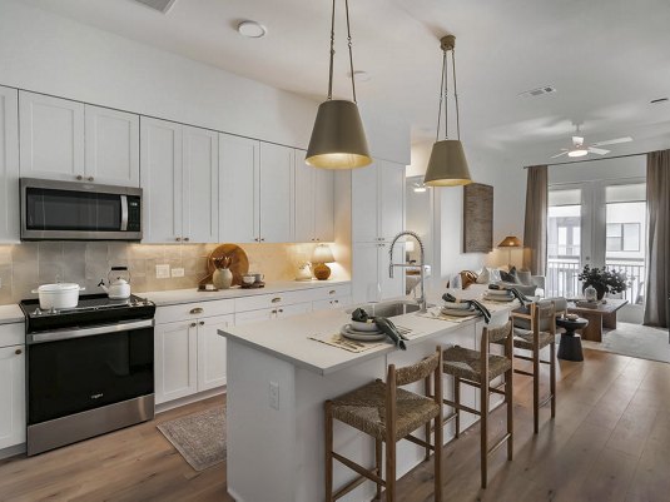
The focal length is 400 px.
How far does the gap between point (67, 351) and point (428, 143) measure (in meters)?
5.85

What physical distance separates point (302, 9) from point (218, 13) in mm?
596

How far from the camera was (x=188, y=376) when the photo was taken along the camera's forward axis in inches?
130

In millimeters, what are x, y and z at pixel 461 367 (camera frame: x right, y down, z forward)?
(765, 702, 2358)

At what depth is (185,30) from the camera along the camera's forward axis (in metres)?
3.07

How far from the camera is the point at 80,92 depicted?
9.87 ft

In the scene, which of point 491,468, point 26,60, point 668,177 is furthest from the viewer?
point 668,177

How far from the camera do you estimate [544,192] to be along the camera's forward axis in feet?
23.7

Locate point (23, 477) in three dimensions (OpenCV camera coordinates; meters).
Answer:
(-1.82, 1.32, 2.39)

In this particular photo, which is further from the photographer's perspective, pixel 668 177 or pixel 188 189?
pixel 668 177

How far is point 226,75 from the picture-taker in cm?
379

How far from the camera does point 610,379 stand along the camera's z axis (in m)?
3.77

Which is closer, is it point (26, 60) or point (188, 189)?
point (26, 60)

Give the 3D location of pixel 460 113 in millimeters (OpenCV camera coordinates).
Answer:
(1652, -1811, 5144)

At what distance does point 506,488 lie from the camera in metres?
2.18

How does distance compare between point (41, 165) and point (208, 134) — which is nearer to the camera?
point (41, 165)

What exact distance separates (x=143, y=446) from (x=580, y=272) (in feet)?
23.4

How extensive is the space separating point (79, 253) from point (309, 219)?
2.20m

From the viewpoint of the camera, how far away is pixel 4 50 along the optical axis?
271cm

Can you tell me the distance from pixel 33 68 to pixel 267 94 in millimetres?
1923

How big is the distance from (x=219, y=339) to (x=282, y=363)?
189 cm

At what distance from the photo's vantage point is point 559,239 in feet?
23.6

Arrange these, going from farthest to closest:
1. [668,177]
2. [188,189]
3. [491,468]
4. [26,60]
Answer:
[668,177] > [188,189] > [26,60] > [491,468]
